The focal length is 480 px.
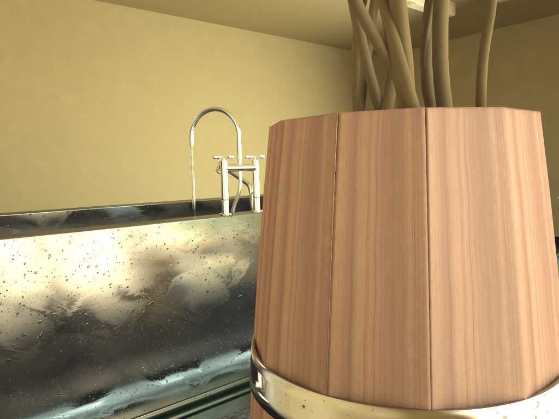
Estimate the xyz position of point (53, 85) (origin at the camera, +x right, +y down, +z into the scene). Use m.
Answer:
(-2.18, -1.12, 4.65)

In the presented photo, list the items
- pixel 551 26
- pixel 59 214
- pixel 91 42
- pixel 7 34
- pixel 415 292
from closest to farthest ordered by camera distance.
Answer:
1. pixel 415 292
2. pixel 59 214
3. pixel 7 34
4. pixel 91 42
5. pixel 551 26

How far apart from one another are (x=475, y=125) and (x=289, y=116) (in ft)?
21.0

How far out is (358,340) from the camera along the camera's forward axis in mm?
263

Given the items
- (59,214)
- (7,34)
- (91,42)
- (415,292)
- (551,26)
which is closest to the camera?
(415,292)

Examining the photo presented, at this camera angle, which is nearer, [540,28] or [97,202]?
[97,202]

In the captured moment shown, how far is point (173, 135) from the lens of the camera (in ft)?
18.0

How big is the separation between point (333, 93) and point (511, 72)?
7.73ft

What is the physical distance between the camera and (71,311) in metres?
1.59

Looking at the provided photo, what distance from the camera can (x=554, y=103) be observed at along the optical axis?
5831 millimetres

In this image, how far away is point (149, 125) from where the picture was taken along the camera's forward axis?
529 centimetres

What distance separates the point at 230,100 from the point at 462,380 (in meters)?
5.90

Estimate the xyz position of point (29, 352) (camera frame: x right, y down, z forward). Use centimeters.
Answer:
(-78, 47, 152)

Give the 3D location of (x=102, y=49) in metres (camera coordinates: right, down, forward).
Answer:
(-1.81, -1.56, 4.94)

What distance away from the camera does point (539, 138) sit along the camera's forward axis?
29cm

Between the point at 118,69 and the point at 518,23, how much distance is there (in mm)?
4872

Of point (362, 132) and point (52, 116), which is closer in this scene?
point (362, 132)

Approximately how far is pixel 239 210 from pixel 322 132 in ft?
9.61

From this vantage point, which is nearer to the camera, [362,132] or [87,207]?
[362,132]

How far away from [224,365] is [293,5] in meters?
4.24

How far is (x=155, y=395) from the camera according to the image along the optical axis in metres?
1.80

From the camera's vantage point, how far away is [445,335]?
9.9 inches

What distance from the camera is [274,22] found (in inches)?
228
